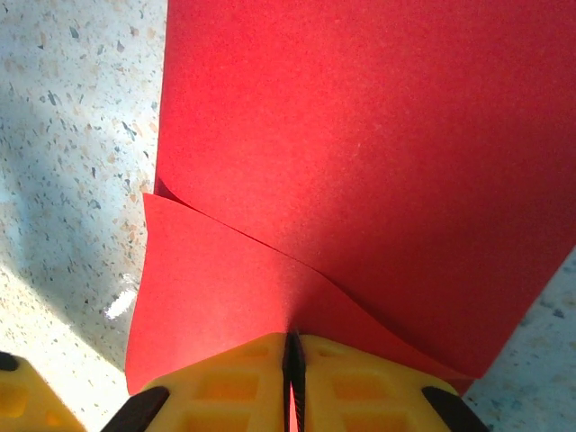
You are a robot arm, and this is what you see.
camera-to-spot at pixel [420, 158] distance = 6 cm
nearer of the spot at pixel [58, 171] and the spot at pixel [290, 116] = The spot at pixel [290, 116]
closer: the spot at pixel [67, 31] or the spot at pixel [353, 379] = The spot at pixel [353, 379]
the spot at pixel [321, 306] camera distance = 8 cm
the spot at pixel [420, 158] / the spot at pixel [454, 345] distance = 4 cm
